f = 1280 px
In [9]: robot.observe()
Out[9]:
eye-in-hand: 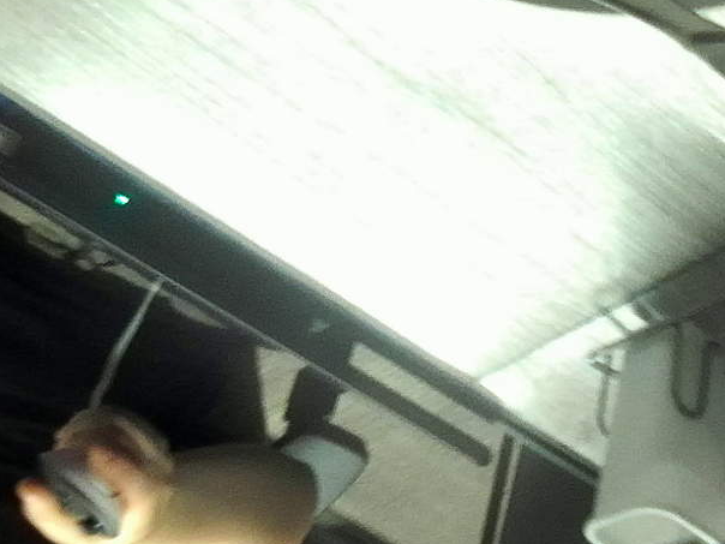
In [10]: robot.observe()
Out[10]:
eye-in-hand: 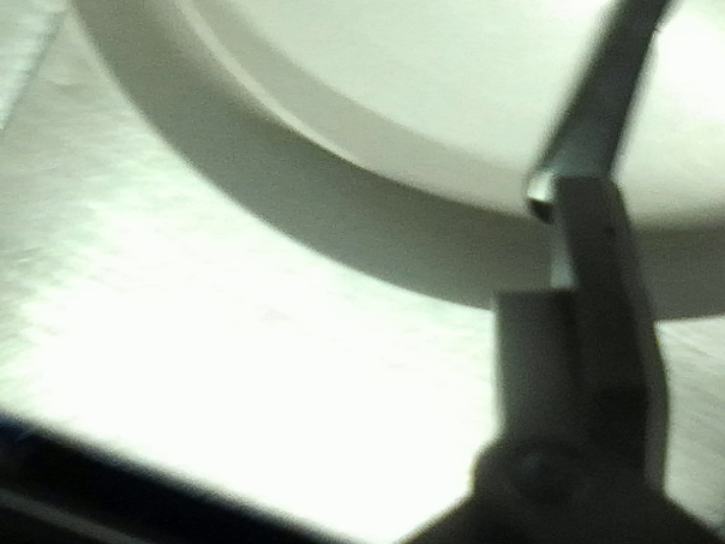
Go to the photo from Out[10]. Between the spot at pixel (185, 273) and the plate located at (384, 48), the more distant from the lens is the spot at pixel (185, 273).
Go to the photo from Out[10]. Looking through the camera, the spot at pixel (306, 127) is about 35.4 cm away.
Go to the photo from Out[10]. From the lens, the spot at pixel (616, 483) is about 10.6 cm away.
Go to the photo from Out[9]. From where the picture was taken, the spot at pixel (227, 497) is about 110.1 cm away.
